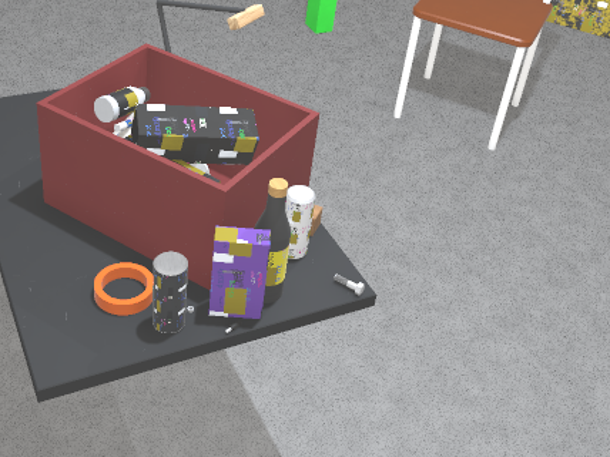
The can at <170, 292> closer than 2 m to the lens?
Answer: Yes
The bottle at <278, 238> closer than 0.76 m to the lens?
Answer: No
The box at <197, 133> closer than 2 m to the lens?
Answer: Yes
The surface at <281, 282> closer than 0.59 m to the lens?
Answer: No
